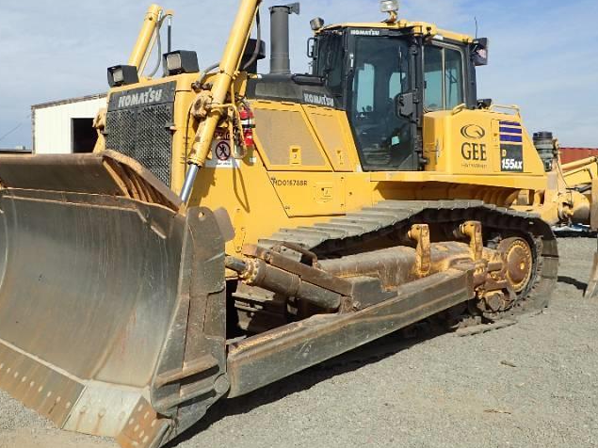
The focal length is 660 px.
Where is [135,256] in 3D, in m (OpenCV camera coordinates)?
(-1.07, 0.21, 4.25)

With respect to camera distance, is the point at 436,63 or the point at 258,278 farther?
the point at 436,63

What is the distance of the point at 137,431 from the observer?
141 inches

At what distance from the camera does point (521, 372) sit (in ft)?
18.3

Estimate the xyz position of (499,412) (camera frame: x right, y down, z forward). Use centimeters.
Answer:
(133, 126, 462)

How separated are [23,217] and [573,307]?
635 centimetres

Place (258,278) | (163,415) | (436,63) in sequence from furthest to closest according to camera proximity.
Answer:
(436,63), (258,278), (163,415)

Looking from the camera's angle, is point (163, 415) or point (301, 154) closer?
point (163, 415)

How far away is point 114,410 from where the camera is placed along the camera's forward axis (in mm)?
3764

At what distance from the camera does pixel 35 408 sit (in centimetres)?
411

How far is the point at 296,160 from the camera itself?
19.1 feet

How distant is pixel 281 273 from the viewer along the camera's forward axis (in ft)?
14.8

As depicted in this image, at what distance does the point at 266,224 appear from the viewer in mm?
5554

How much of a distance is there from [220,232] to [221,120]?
1.52 m

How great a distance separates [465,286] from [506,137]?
215 centimetres

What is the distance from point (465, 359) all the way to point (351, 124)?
2366 millimetres

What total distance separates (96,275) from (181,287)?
3.68 ft

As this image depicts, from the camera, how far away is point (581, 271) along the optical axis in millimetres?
11167

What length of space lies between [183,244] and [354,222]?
7.69 ft

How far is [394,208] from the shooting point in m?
6.14

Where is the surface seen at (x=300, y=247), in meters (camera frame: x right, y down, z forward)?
(0.01, 0.17, 4.89)

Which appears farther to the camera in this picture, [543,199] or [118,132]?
[543,199]

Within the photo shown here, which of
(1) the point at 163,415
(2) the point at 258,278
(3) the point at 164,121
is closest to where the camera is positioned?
(1) the point at 163,415
